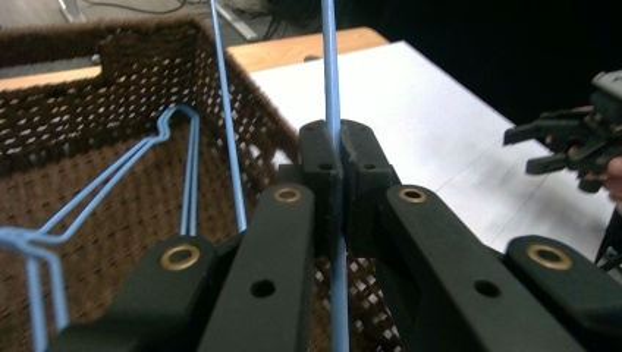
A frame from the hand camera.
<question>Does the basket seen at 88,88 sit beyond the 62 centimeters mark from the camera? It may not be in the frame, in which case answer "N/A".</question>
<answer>No</answer>
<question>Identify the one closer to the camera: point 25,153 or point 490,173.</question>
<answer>Point 25,153</answer>
